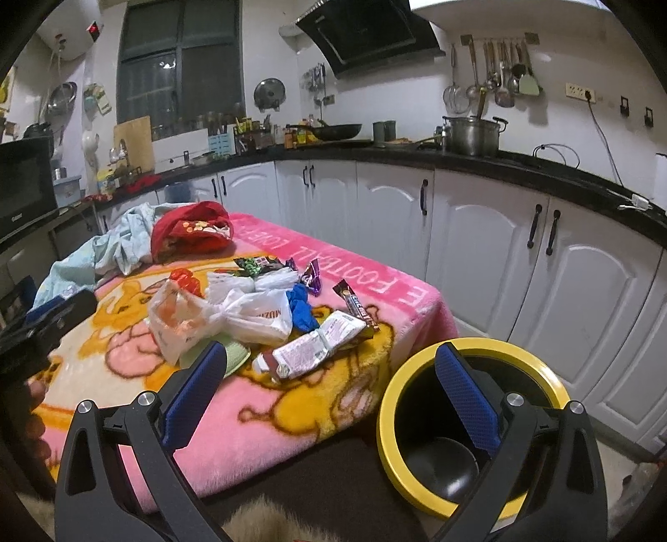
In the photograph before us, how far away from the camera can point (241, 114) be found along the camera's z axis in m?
1.799

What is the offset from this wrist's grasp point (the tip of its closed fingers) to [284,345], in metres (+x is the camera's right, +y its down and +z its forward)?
(-0.050, 0.039, 0.129)

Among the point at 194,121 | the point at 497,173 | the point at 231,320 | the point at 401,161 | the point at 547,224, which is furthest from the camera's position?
the point at 194,121

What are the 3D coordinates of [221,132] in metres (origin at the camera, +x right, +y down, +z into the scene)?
(-0.924, -1.182, 1.767)

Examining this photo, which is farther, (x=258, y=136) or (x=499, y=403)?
(x=258, y=136)

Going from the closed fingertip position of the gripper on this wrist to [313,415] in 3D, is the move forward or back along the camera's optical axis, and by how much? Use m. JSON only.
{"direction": "forward", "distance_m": 0.093}

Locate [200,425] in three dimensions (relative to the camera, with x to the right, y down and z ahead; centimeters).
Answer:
(-12.7, 14.7, 19.3)

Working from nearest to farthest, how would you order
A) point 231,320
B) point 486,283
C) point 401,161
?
point 231,320 < point 486,283 < point 401,161

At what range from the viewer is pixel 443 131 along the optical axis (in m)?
1.014

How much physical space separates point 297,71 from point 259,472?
2683 millimetres

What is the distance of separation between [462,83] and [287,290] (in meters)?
1.328

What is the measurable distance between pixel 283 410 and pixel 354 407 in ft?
0.268

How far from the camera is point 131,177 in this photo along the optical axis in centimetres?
135.8

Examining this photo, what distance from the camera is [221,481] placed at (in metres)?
0.154

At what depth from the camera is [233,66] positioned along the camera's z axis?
1.597 m

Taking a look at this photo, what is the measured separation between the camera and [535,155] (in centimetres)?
71.3

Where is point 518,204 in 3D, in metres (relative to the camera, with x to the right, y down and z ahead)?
(0.512, -0.188, 0.545)

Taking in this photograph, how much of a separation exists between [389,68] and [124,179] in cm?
197.5

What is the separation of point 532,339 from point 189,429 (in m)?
0.889

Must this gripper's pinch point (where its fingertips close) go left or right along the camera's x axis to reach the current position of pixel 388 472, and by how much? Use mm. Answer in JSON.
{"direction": "right", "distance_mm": 55}

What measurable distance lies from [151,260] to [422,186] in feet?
2.783

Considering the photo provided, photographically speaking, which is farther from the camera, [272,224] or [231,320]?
[272,224]

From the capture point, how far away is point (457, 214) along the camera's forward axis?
28.72 inches

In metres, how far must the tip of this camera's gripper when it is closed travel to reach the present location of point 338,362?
0.150

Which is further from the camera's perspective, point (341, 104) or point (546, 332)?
point (341, 104)

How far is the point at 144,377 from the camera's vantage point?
237 millimetres

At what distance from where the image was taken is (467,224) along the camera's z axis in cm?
71.0
